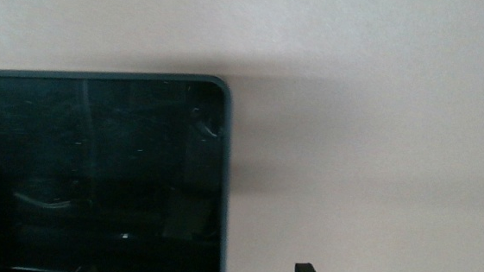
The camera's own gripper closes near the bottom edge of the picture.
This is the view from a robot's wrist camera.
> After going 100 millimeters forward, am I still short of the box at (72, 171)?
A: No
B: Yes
B
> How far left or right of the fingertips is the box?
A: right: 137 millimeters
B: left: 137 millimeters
B
